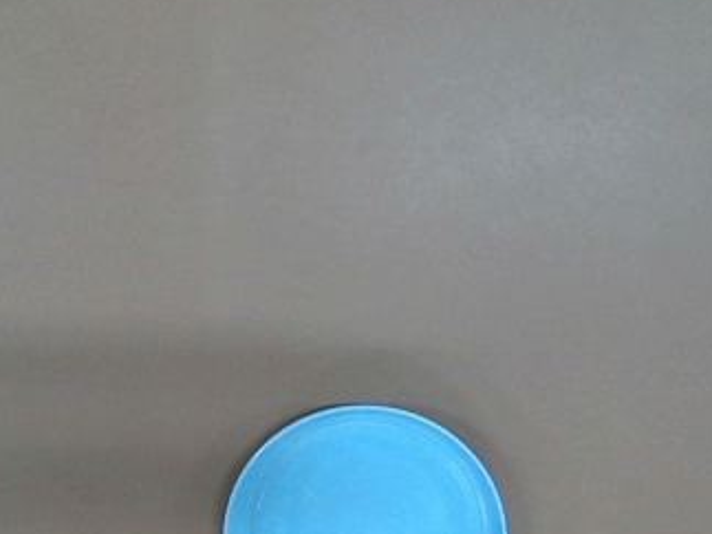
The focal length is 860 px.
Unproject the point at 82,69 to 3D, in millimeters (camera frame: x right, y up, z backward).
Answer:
(-185, 132, -588)

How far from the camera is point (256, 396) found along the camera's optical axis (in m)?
0.598

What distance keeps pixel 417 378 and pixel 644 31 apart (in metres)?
0.274

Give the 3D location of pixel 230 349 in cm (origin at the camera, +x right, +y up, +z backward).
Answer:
(-8.8, -5.9, -59.7)

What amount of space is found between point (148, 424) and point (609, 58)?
0.402 metres

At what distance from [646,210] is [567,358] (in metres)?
0.113

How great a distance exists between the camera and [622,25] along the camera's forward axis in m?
0.581

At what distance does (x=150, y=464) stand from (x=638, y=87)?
0.424 m

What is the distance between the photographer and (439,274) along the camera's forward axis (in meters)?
0.592

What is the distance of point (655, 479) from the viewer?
0.595m

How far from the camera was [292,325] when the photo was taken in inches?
23.44

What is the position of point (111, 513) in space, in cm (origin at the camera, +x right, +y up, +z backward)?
(-17.9, -17.9, -60.4)

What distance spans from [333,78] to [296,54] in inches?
1.16

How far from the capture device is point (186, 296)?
0.595m

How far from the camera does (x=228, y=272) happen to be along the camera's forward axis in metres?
0.594

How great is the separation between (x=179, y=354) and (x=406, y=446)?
173 mm

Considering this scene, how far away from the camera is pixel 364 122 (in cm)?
58.7

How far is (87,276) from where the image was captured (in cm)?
59.6
